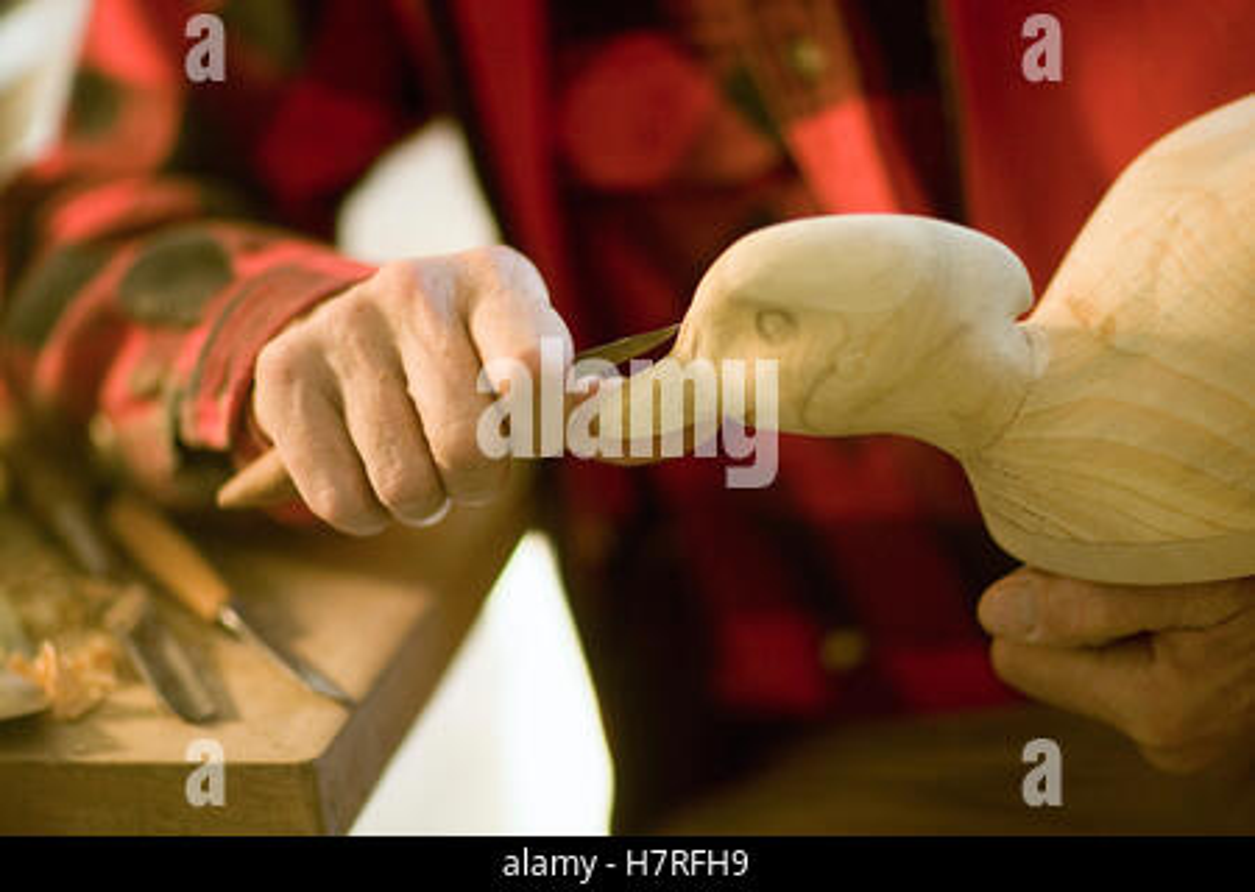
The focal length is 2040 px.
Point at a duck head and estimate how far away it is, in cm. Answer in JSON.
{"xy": [854, 333], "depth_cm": 70.2}
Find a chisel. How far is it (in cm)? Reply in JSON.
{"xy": [199, 583], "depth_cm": 92.8}
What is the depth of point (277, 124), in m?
1.198
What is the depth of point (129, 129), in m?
1.149
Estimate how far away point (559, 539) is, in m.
1.111
